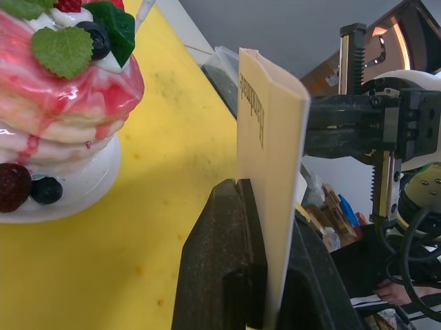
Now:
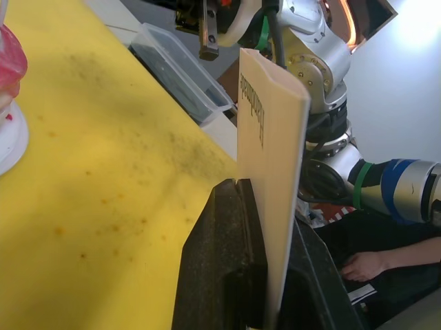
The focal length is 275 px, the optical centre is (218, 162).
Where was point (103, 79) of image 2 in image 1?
[181, 99]
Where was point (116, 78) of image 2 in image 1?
[191, 98]
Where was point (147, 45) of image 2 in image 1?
[217, 67]
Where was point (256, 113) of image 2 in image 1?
on the gripper
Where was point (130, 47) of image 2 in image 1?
[203, 67]
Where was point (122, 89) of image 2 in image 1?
[197, 111]
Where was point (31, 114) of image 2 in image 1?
[121, 133]
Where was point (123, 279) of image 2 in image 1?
out of view
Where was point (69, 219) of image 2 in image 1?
[149, 256]
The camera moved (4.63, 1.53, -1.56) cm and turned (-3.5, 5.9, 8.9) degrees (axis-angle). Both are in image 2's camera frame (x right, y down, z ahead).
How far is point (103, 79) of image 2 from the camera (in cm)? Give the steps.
Same point in image 1: (181, 99)
Lens distortion: small
With the camera's turn undone = (181, 99) rotated by (3.5, -5.9, -8.9) degrees = (140, 89)
Disparity in x = 140 − 103 = 37 px
Pixels from centre = 140 − 218 = -78 px
Depth = (focal length × move right − pixels from centre × move ahead) ÷ disparity = (275 × 4.63 − (-78) × (-1.56)) ÷ 37 = (1273.25 − 121.68) ÷ 37 = 1151.57 ÷ 37 = 31.1 cm
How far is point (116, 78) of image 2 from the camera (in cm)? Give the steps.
Same point in image 1: (191, 98)
Lens distortion: small
With the camera's turn undone = (191, 98) rotated by (3.5, -5.9, -8.9) degrees = (150, 86)
Disparity in x = 150 − 116 = 34 px
Pixels from centre = 150 − 218 = -68 px
Depth = (focal length × move right − pixels from centre × move ahead) ÷ disparity = (275 × 4.63 − (-68) × (-1.56)) ÷ 34 = (1273.25 − 106.08) ÷ 34 = 1167.17 ÷ 34 = 34.3 cm
